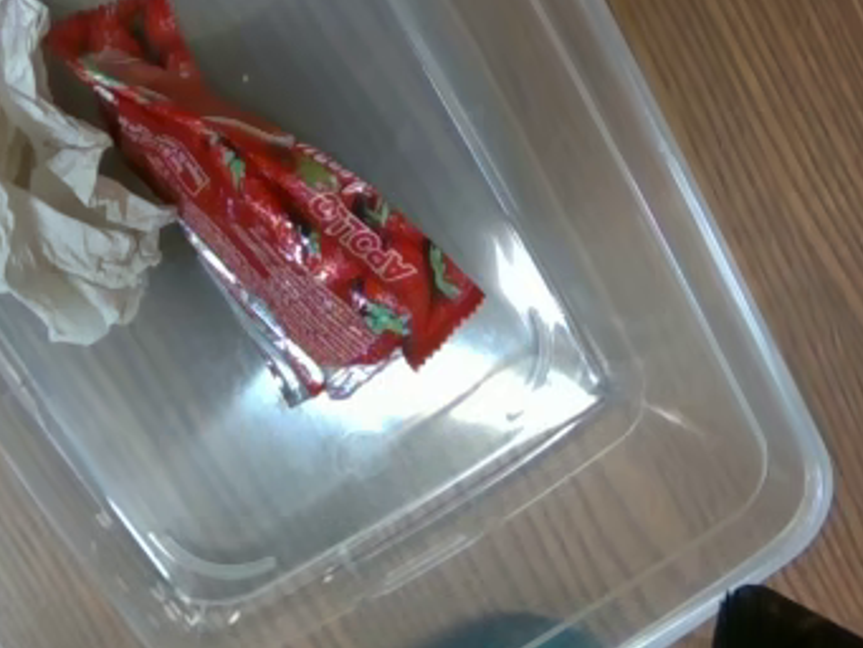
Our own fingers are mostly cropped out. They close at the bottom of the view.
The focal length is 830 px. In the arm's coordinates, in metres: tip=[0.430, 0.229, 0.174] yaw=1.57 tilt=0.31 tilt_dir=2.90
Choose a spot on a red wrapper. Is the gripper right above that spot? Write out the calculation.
Red wrapper: pixel (353, 297)
Spot straight below the gripper: (283, 359)
Gap right in the picture ≈ 0.018 m
Gap up in the picture ≈ 0.021 m
Picture right, in the arm's axes = (cos(yaw), sin(yaw)) = (cos(1.57), sin(1.57)) = (0.001, 1.000)
Picture up, in the arm's axes = (-sin(yaw), cos(yaw)) = (-1.000, 0.001)
Move = gap right × picture right + gap up × picture up = 0.018 × (0.001, 1.000) + 0.021 × (-1.000, 0.001) = (-0.021, 0.018) m
Goal = tip + move = (0.430, 0.229) + (-0.021, 0.018) = (0.409, 0.247) m
Length of the move = √((-0.021)² + 0.018²) = 0.028 m
Lined up (within 0.02 m)? 0.028 ≥ 0.02, so no
